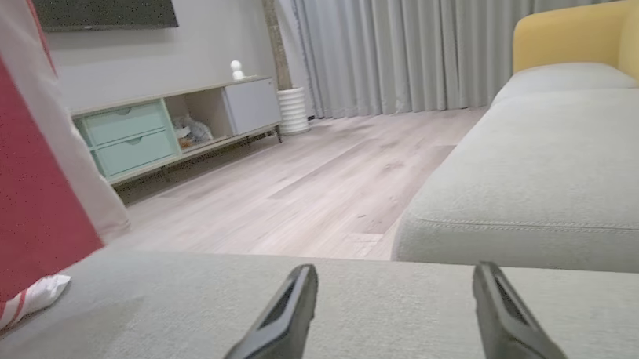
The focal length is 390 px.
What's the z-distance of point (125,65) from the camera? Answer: around 266.1 cm
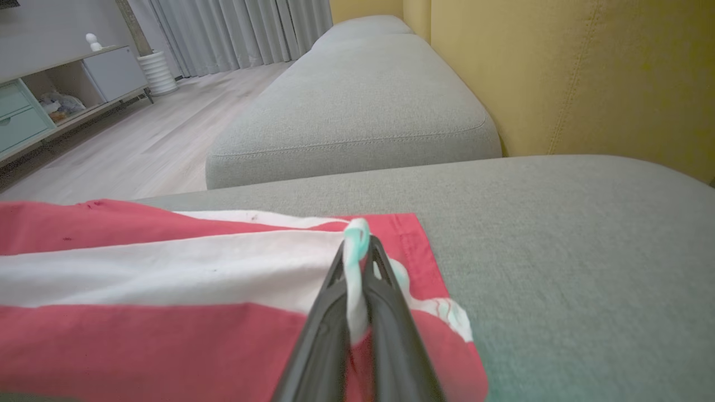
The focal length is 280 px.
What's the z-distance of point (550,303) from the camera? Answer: around 15.4 cm
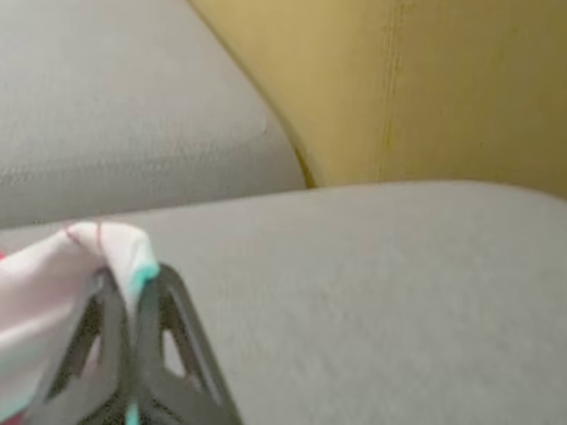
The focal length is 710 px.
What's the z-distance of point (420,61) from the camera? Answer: around 58.6 cm
